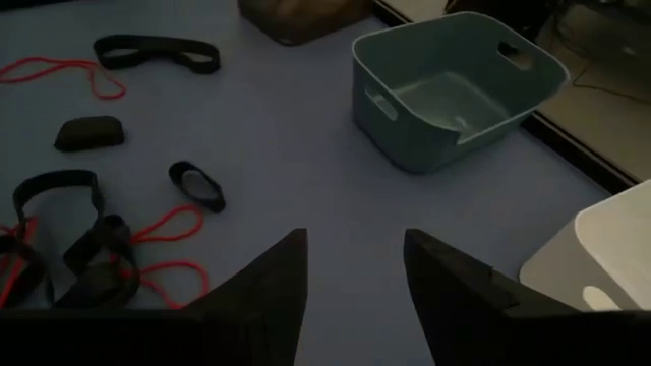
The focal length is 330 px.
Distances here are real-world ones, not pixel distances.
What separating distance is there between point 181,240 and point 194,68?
22.2 centimetres

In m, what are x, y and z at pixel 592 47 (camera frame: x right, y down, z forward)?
(1.873, -0.984, 2.335)

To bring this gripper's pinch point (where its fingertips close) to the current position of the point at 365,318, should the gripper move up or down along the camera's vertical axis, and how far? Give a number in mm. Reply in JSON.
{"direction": "down", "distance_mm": 81}

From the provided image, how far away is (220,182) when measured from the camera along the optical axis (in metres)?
0.303

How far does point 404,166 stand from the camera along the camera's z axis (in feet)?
1.071

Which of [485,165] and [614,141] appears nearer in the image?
[485,165]

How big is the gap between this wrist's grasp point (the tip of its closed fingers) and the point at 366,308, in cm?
16.0

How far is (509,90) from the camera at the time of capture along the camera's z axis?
389mm

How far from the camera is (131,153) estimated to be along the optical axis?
0.311 metres

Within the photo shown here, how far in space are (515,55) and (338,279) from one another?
353 mm

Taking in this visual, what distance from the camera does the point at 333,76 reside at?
41.7cm

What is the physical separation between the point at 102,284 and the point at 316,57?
0.350 m

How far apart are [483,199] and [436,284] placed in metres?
0.275

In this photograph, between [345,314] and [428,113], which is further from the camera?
[428,113]

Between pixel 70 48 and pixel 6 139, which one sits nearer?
pixel 6 139

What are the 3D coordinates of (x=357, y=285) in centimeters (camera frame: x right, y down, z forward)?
(2.2, 7.9, 26.0)

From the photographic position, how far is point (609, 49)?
2335 mm

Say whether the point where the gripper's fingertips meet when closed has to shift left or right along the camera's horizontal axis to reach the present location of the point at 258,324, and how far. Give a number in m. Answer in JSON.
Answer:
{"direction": "left", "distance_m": 0.022}

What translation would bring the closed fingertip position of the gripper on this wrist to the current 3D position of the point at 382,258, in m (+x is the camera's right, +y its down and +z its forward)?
(0.034, 0.043, 0.166)

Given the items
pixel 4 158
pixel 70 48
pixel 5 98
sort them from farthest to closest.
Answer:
1. pixel 70 48
2. pixel 5 98
3. pixel 4 158

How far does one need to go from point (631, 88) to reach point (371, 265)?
270.6cm

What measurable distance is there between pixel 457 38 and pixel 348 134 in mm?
189

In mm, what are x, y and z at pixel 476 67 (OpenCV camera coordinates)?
(185, -148, 414)

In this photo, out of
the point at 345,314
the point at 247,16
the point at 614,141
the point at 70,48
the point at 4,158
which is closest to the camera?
the point at 345,314

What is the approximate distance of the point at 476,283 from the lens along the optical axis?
68 mm

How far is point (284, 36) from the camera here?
437 mm

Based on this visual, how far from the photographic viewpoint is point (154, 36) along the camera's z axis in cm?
38.7
